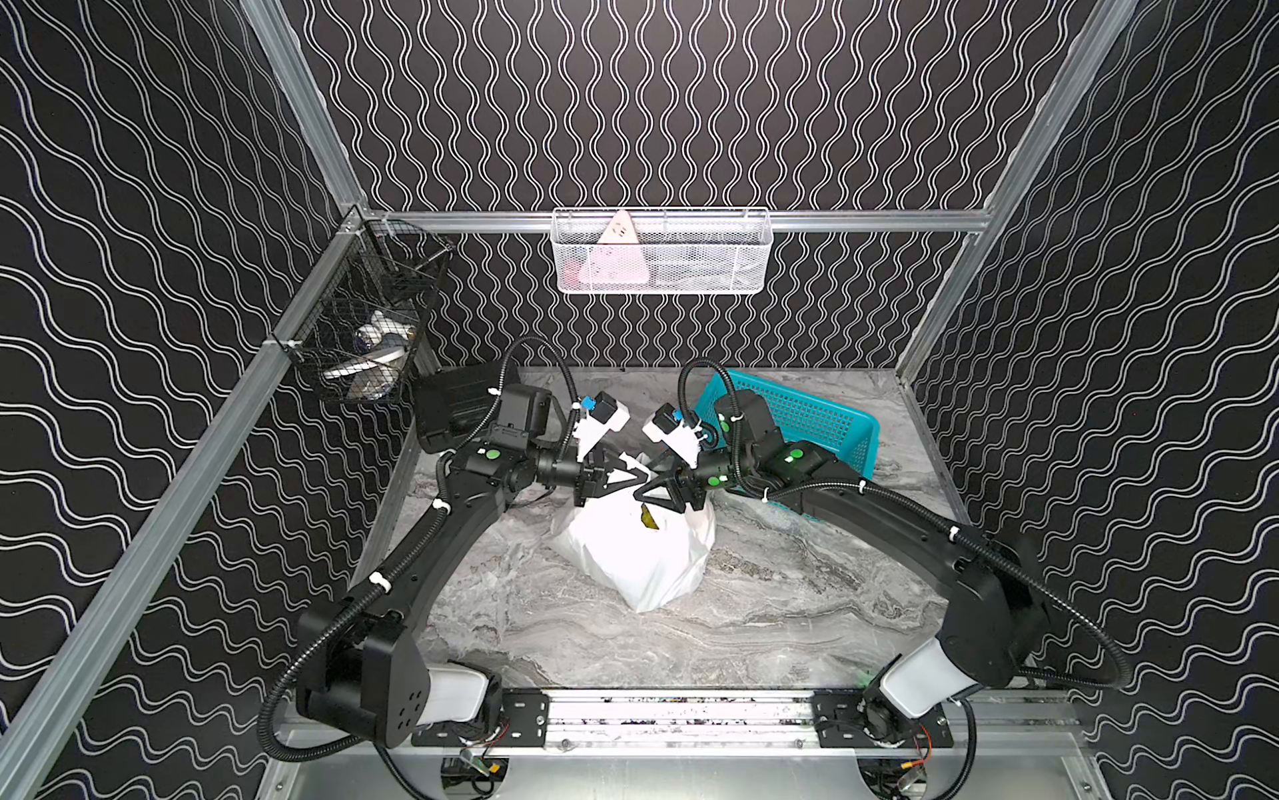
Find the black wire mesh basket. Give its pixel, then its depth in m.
(357, 331), 0.858 m
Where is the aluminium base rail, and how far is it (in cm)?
(579, 723), 77.0 cm
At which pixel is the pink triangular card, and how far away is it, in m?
(617, 257), 0.905 m
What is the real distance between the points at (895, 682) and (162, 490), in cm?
90.2
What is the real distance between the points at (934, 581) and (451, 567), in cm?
47.8
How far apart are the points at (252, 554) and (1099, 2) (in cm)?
143.4
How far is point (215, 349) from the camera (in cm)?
63.4
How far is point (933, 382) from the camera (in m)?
1.17
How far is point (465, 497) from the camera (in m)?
0.53
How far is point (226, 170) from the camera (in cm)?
65.0
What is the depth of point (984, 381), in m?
0.98
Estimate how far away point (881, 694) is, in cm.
65.5
